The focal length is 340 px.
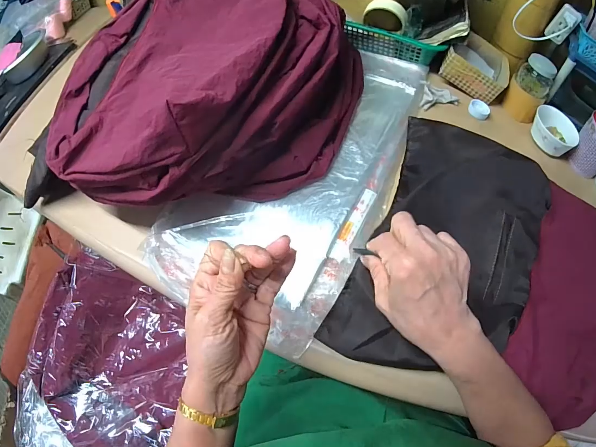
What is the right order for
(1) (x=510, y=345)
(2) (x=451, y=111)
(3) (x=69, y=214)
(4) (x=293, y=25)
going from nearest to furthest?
(1) (x=510, y=345), (4) (x=293, y=25), (3) (x=69, y=214), (2) (x=451, y=111)

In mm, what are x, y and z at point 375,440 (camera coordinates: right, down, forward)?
(64, 185, 237)

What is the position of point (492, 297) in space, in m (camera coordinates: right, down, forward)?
(0.255, 0.094, 0.380)

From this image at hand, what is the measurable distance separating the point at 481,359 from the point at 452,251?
0.10 m

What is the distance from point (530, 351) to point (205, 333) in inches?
15.07

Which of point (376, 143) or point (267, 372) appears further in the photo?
point (376, 143)

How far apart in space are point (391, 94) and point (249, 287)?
0.43 metres

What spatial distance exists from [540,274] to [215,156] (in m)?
0.46

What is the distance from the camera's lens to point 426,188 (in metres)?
0.42

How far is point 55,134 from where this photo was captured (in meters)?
0.35

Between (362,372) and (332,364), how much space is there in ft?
0.12

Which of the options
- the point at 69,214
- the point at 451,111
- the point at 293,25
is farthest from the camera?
the point at 451,111

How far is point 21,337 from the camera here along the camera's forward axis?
0.50 m

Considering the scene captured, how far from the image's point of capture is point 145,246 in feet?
1.40

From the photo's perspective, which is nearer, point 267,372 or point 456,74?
point 267,372

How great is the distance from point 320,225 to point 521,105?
1.548 feet

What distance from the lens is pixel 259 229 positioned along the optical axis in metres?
0.44

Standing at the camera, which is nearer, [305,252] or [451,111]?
[305,252]

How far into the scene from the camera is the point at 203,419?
0.24m

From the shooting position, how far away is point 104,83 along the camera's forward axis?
389mm

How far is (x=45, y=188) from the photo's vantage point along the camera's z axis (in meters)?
0.46

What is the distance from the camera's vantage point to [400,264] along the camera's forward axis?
0.25 m

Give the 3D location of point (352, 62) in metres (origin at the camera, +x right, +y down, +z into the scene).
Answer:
(0.091, -0.281, 0.531)
